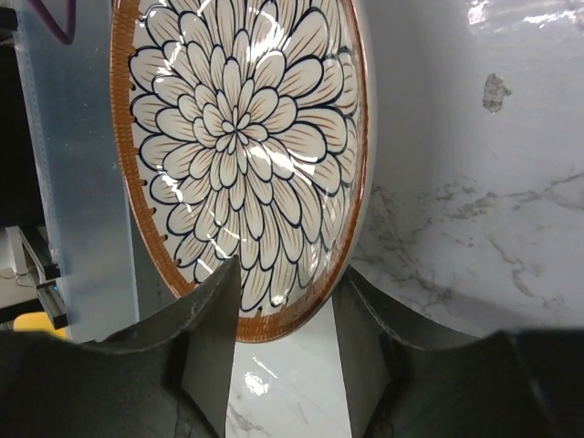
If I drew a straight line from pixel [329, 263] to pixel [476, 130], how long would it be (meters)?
0.070 m
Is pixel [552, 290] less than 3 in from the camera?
no
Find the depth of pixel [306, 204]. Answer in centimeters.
16.4 cm
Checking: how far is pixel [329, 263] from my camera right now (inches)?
5.6 in
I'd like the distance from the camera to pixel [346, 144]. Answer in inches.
5.6 in
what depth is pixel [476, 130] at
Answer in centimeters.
11.3 cm
